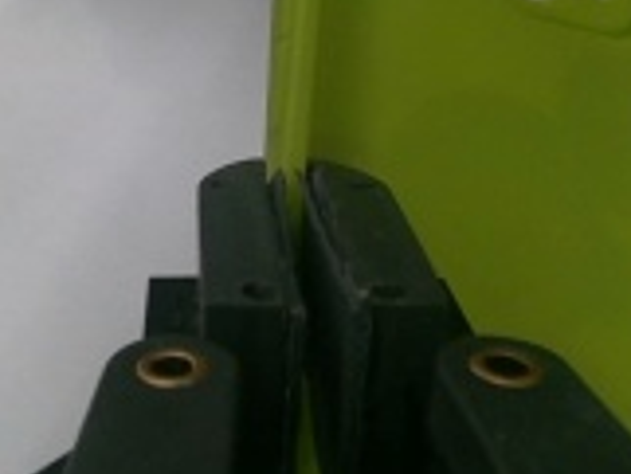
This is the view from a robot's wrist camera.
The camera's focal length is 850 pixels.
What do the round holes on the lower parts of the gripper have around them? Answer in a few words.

Shiny brass-coloured rings

Compute the depth of point <476, 197> in camera coordinates. Give it in cm.

around 13.9 centimeters

Guess how far point <166, 460> is from the lens. Give it in cm.

around 6.0 centimeters

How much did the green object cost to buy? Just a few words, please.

Can't tell from the photo

Which of point <593, 272> or point <401, 240> is the shorter distance from the camera?

point <401, 240>

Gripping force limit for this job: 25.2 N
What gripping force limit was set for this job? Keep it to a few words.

25.2 N

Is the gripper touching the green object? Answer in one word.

Yes

I need to know which is nearer the camera, point <303, 225> or the spot at <519, 166>.

point <303, 225>

